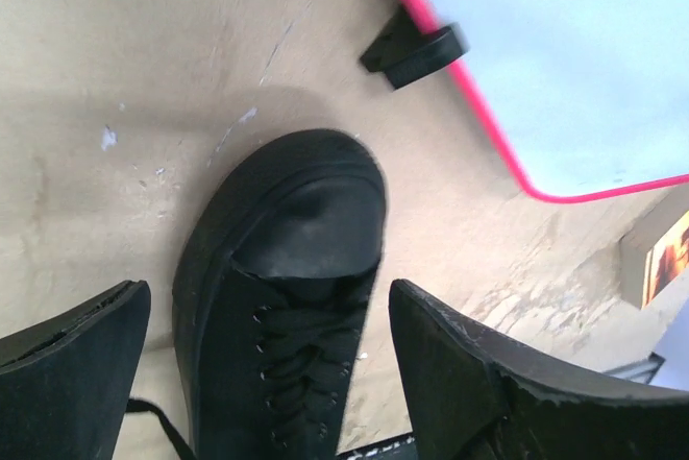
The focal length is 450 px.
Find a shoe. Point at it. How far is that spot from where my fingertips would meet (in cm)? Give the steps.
Where the fingertips would meet: at (267, 289), depth ≈ 14.8 cm
Shoe: at (279, 261), depth ≈ 17.0 cm
Ahead = object depth - fingertip depth = 17.0 - 14.8 = 2.2 cm
Right of the fingertips ≈ 0.3 cm
Down from the fingertips ≈ -0.7 cm
Distance = √(ahead² + right² + down²) = √(2.2² + 0.3² + (-0.7)²) = 2.3 cm
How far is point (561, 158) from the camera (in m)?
0.211
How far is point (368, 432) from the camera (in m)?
0.341
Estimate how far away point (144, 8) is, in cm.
14.6
